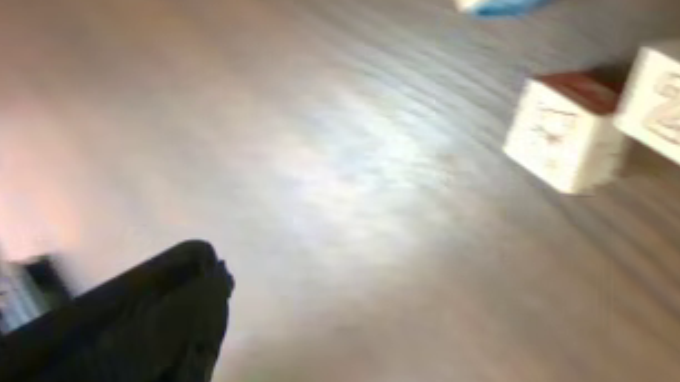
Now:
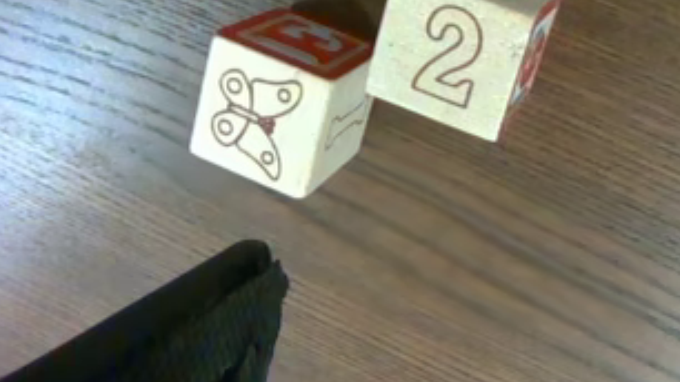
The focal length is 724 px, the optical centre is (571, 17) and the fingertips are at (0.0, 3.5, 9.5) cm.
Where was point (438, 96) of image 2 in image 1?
[663, 136]
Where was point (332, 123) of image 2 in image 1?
[595, 146]
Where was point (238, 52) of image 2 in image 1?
[543, 90]
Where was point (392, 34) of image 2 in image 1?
[634, 88]
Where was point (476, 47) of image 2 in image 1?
out of view
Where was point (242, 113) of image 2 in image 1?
[539, 131]
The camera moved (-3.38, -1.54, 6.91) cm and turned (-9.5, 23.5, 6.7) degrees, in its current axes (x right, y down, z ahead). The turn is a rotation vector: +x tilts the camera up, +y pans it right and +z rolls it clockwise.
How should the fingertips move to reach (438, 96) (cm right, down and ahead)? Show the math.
In image 1: (663, 136)
Lens distortion: small
Corrected for the turn = (663, 136) rotated by (9.5, -23.5, -6.7) degrees = (367, 21)
Shift in y = 21 - 96 = -75 px
Pixels from centre = 21 - 17 = 4 px
Depth = (focal length · move down - pixels from centre · move ahead) / shift = (724 · (-1.54) - 4 · 6.91) / (-75) = (-1114.96 - 27.64) / (-75) = -1142.6 / (-75) = 15.2 cm
Right of the camera = (x - centre x) · depth / focal length = (438 - 571) · 15.2 / 724 = -2.8 cm
Down from the camera = (y - centre y) · depth / focal length = (96 - 17) · 15.2 / 724 = 1.7 cm
From the fingertips = (right, down, depth) - fingertips = (-2.8, 1.7, 15.2) - (0.0, 3.5, 9.5) = (-2.8, -1.8, 5.7) cm
Is that point where the fingertips would close? no
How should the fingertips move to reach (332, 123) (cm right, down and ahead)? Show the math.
In image 1: (595, 146)
Lens distortion: small
Corrected for the turn = (595, 146) rotated by (9.5, -23.5, -6.7) degrees = (296, 42)
Shift in y = 42 - 123 = -81 px
Pixels from centre = 42 - 17 = 25 px
Depth = (focal length · move down - pixels from centre · move ahead) / shift = (724 · (-1.54) - 25 · 6.91) / (-81) = (-1114.96 - 172.75) / (-81) = -1287.71 / (-81) = 15.9 cm
Right of the camera = (x - centre x) · depth / focal length = (332 - 571) · 15.9 / 724 = -5.2 cm
Down from the camera = (y - centre y) · depth / focal length = (123 - 17) · 15.9 / 724 = 2.3 cm
From the fingertips = (right, down, depth) - fingertips = (-5.2, 2.3, 15.9) - (0.0, 3.5, 9.5) = (-5.2, -1.2, 6.4) cm
Is that point where the fingertips would close? no
